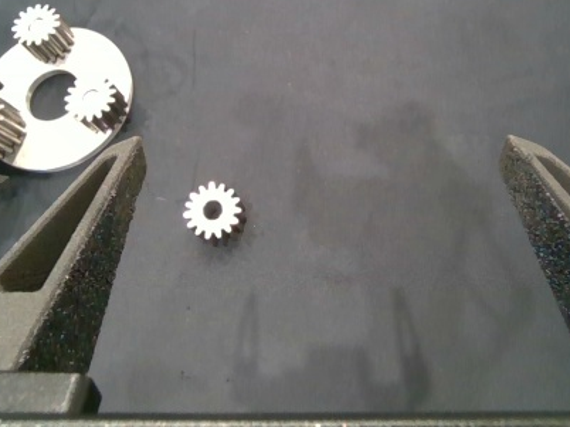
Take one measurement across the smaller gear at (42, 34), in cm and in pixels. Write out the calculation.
Real size ~ 3.8 cm
Opposite edges: (28, 49), (60, 16)
Size in the image = sqrt((60 - 28)**2 + (49 - 16)**2) = 46 px
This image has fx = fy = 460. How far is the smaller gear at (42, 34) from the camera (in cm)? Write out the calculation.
Distance from the camera = focal length * real size / size in the image = 460 * 3.8 / 46 = 38.0 cm
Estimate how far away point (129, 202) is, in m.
0.113
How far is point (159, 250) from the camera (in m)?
0.354
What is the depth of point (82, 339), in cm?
8.6
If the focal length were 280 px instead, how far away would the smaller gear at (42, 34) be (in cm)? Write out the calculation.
Distance from the camera = focal length * real size / size in the image = 280 * 3.8 / 46 = 23.1 cm
